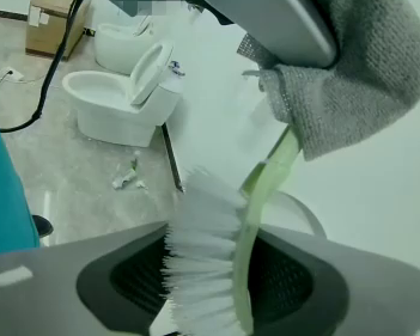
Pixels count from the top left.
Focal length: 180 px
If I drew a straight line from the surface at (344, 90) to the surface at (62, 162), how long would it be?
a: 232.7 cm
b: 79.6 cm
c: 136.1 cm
c

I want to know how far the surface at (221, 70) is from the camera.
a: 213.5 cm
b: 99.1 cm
b

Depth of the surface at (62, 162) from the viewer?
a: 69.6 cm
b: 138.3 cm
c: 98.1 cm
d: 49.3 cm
c

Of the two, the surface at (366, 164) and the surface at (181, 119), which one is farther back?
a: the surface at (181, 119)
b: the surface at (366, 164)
a

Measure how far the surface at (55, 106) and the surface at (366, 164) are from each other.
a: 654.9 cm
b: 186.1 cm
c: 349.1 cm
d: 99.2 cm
b

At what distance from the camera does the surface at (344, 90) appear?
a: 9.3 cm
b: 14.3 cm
a

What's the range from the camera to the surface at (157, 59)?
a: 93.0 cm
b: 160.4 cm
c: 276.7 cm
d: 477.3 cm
a

